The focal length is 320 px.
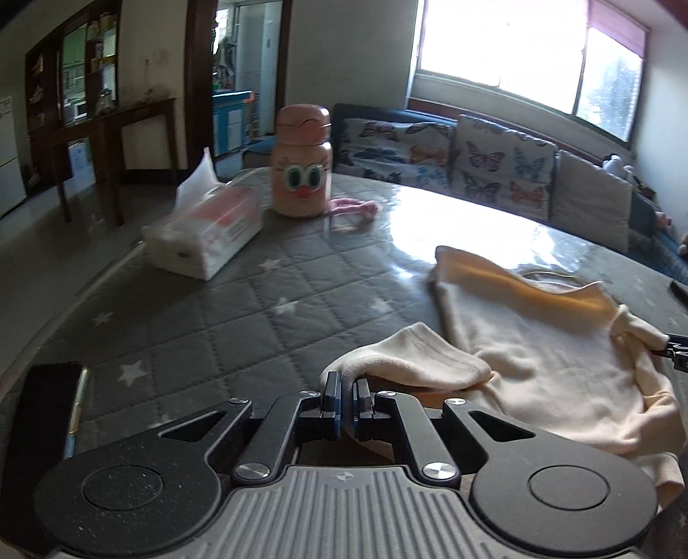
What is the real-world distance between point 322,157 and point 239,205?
0.132 m

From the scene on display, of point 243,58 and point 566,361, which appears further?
point 243,58

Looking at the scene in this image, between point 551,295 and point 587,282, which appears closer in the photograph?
point 551,295

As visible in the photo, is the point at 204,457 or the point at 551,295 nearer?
the point at 204,457

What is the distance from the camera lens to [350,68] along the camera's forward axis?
157.0 centimetres

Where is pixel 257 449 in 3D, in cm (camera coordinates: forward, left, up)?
(6.9, 2.1, -3.5)

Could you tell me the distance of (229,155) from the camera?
9.721 ft

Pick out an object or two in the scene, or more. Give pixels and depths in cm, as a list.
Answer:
- grey star-quilted table (224,301): 28.2 cm

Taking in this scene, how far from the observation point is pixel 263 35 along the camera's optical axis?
280.4cm

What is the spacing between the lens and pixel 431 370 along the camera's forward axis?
0.657 feet

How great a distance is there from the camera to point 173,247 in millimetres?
281

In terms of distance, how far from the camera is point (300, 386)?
0.222m

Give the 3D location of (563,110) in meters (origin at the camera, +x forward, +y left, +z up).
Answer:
(1.854, -1.817, 1.610)

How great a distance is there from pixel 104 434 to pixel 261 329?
15.7 cm

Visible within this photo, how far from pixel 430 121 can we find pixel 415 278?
1604 millimetres

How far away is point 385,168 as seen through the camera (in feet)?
4.951

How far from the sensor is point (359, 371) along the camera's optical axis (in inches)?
6.97

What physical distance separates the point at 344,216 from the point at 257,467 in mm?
414
